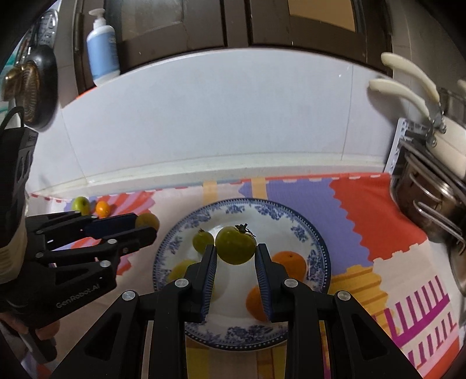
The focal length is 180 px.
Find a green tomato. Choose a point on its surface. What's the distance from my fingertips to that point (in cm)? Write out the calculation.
Where the fingertips would meet: pixel (236, 249), depth ≈ 12.9 cm
Green tomato: pixel (235, 244), depth ≈ 11.1 cm
Forward = object depth - fingertip depth = 11.1 - 12.9 = -1.8 cm
Right of the fingertips ≈ -0.1 cm
Down from the fingertips ≈ -0.9 cm
Total distance = sqrt(forward^2 + right^2 + down^2) = sqrt((-1.8)^2 + (-0.1)^2 + (-0.9)^2) = 2.0 cm
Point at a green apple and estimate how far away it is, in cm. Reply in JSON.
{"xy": [81, 204], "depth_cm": 27.6}
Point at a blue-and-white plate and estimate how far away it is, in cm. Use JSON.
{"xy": [229, 328], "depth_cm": 14.2}
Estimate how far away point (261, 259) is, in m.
0.096
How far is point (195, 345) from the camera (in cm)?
13.3
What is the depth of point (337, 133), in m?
0.275
